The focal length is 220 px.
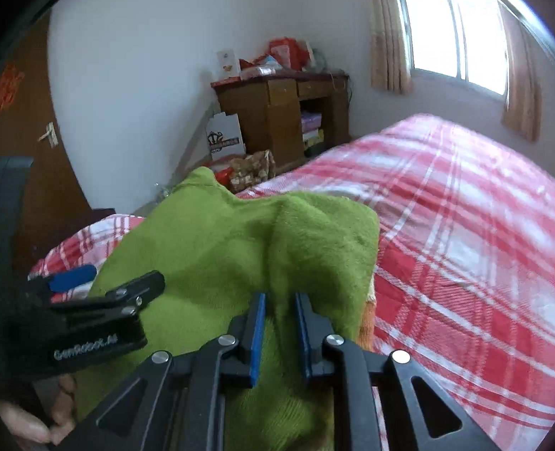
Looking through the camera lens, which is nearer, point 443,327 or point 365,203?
point 443,327

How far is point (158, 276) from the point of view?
11.6 centimetres

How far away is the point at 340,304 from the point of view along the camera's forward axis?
0.089m

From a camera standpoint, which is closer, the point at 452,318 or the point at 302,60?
the point at 452,318

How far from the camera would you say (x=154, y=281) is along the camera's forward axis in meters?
0.112

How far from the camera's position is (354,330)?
7.9cm

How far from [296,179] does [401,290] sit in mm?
211

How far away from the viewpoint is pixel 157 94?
1.140m

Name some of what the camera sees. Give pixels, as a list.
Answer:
- plaid bed [471,246]

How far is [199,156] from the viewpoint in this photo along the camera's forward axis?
1.588 meters

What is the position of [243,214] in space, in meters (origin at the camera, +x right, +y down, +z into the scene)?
(-0.027, -0.009, 0.170)

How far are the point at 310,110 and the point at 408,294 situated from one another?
6.334 feet

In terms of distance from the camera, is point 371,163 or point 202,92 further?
point 202,92

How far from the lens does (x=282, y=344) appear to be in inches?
3.39

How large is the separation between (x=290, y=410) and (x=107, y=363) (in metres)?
0.094

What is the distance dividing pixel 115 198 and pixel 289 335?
1.597 m

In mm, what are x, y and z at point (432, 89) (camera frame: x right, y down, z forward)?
(1291, -1176, 1219)

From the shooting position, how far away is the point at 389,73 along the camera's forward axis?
133.4 cm
